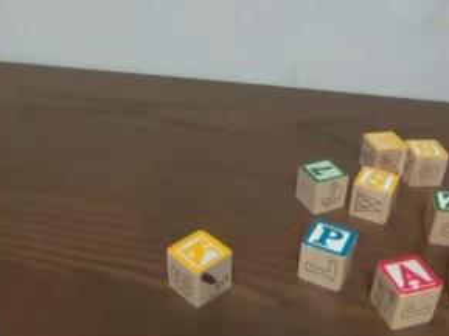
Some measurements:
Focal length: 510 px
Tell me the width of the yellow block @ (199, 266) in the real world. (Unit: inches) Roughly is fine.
My estimate is 2in.
